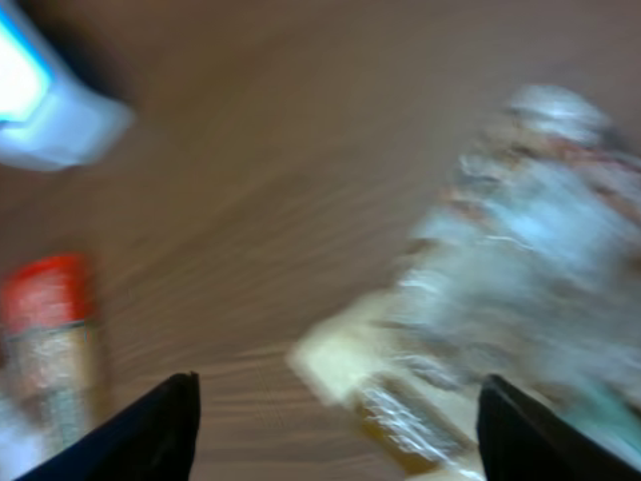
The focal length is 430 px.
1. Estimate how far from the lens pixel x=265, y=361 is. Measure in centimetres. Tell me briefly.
The range from the camera to pixel x=265, y=361 is 33.2 centimetres.
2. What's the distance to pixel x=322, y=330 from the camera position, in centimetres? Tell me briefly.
The camera is separated from pixel x=322, y=330 by 30.6 centimetres.
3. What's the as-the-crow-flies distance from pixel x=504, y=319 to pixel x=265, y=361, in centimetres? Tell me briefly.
The estimated distance from pixel x=265, y=361 to pixel x=504, y=319 is 17.8 centimetres.
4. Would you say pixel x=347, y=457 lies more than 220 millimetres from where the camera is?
yes
